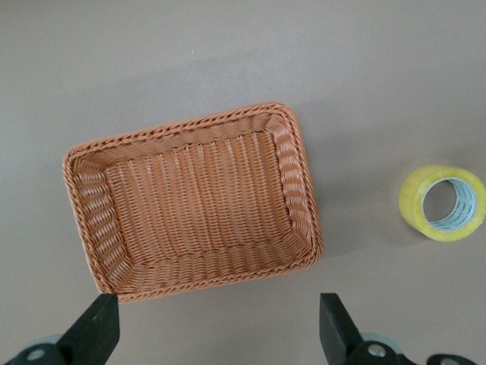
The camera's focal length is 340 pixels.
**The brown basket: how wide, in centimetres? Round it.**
~24 centimeters

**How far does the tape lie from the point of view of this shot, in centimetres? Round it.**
~54 centimeters

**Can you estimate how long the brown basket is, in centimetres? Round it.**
~34 centimeters

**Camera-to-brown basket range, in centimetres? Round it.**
~49 centimeters

